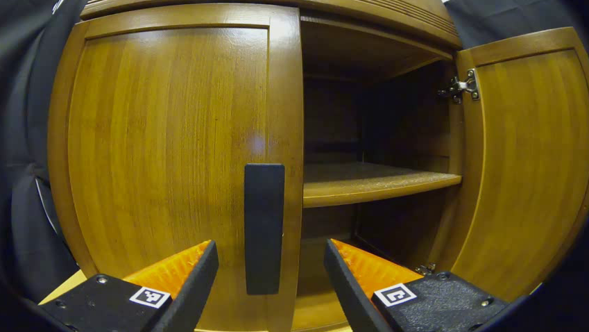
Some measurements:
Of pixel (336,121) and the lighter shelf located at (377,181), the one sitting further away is pixel (336,121).
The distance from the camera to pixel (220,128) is nineteen centimetres.
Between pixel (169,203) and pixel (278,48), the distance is twenty centimetres.
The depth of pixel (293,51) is nineteen centimetres.
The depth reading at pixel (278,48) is eighteen centimetres.
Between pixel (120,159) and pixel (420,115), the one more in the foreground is pixel (120,159).
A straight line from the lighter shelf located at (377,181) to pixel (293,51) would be twenty-two centimetres long.
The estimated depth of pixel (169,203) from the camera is eighteen centimetres.
